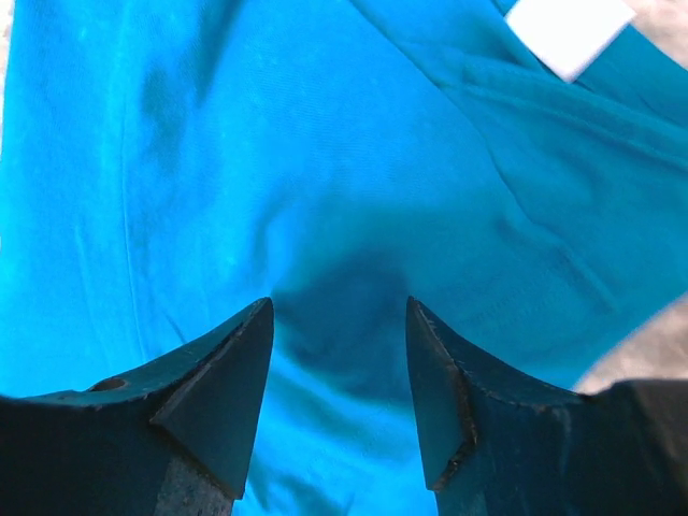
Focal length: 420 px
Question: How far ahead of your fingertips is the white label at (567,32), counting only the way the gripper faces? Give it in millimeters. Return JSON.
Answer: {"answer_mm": 51}

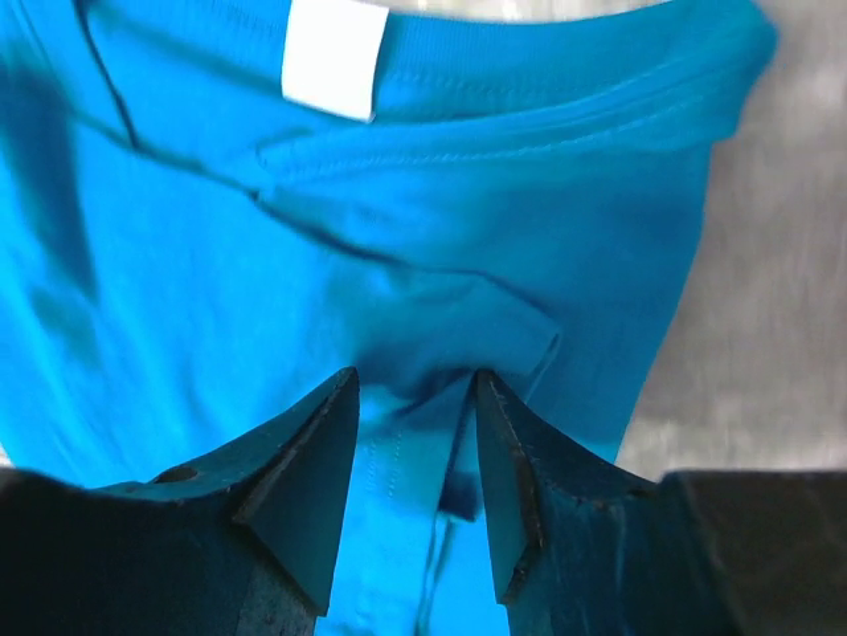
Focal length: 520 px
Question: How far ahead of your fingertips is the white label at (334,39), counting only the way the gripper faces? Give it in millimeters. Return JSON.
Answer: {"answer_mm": 51}

